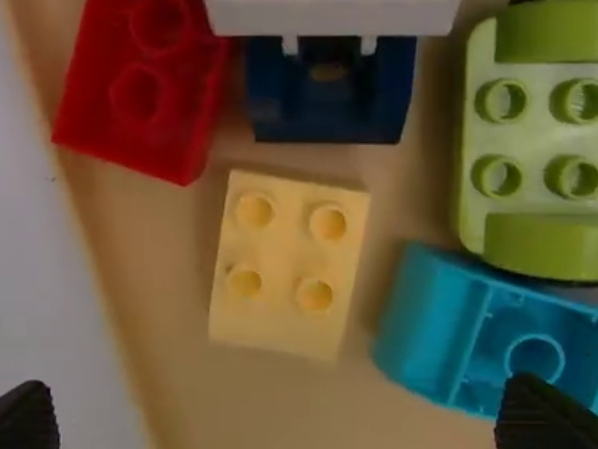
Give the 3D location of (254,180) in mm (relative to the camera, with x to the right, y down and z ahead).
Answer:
(-10, -10, 127)

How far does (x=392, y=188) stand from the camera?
14.2 centimetres

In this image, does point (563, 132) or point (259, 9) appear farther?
point (563, 132)

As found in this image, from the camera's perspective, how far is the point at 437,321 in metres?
0.125

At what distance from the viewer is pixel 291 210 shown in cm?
12.8

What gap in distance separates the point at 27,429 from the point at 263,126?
0.235 feet

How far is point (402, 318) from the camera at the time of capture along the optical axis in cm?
13.1

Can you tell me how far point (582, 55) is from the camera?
112 mm

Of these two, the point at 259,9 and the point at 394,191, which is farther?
the point at 394,191

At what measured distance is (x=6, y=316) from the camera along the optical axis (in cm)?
16.1

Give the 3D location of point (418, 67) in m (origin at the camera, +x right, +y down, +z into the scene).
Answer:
(0.028, -0.037, 0.136)

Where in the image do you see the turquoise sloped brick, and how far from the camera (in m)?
(514,334), 0.125 m

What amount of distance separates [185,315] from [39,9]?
3.41 inches

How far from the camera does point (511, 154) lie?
0.124m

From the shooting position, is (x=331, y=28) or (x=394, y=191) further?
(x=394, y=191)

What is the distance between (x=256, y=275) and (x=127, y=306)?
0.139 ft

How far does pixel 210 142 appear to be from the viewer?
134 mm

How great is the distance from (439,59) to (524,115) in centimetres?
2.6
